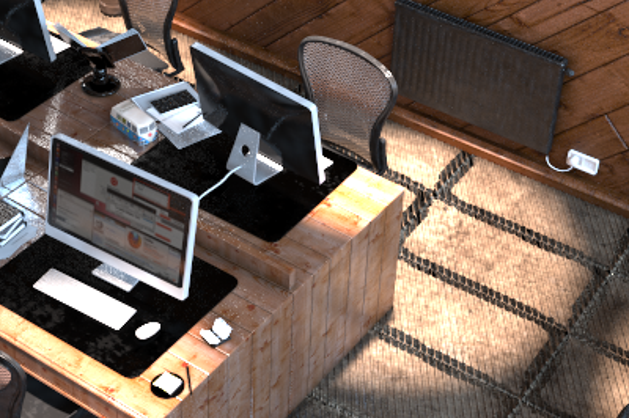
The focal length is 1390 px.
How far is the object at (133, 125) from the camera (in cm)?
656.2
